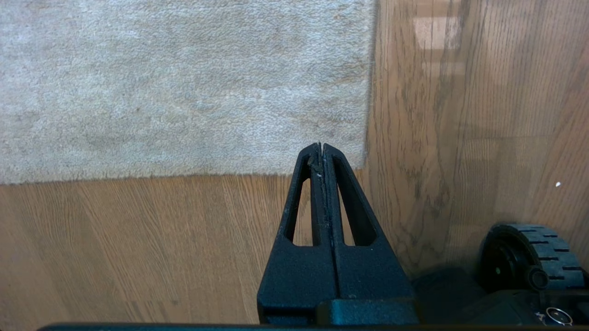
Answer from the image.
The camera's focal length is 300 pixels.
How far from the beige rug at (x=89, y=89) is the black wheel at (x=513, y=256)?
About 0.683 meters, straight-line.
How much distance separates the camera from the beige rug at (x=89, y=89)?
Approximately 0.439 meters.
